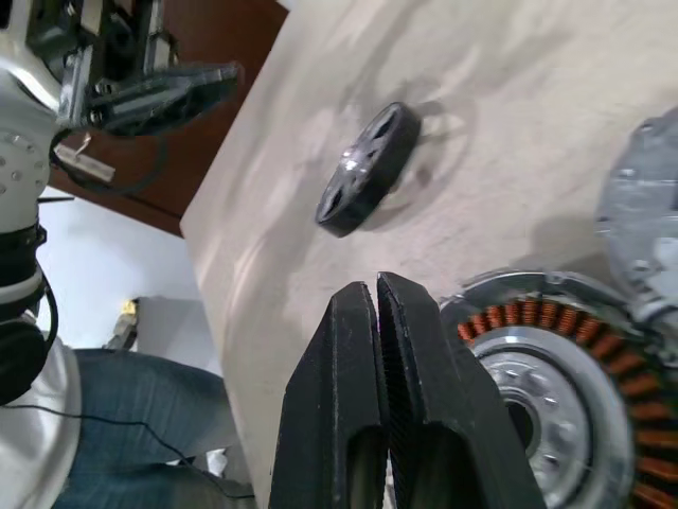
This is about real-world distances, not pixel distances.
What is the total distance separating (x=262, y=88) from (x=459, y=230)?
1.371 ft

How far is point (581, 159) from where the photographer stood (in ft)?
0.49

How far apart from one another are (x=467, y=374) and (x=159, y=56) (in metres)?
0.22

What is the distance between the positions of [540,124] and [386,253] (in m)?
0.09

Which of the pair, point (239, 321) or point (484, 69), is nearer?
point (484, 69)

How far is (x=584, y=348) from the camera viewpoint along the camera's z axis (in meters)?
0.11

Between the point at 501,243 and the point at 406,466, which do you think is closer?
the point at 406,466

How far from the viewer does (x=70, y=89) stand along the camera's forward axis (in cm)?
18.3

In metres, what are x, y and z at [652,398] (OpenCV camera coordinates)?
(0.071, 0.032, 0.093)

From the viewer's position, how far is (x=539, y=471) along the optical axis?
0.10 m

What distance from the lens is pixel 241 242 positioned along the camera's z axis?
1.270 ft

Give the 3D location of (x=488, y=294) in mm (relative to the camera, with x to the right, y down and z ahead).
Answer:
(51, 12, 137)

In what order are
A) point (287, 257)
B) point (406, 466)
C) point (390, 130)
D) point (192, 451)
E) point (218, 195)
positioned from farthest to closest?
point (192, 451)
point (218, 195)
point (287, 257)
point (390, 130)
point (406, 466)

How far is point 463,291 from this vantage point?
142 mm

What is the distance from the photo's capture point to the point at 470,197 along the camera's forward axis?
0.19 metres

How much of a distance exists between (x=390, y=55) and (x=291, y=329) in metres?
0.20

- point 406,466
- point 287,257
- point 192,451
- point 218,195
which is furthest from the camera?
point 192,451

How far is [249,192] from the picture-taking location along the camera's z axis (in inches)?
16.64

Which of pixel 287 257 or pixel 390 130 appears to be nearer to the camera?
pixel 390 130

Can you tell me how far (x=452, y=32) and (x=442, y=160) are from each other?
0.281 ft

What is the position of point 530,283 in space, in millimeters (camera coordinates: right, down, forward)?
(60, 8, 128)

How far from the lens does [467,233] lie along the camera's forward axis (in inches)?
7.13

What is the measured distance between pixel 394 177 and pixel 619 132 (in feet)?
0.36
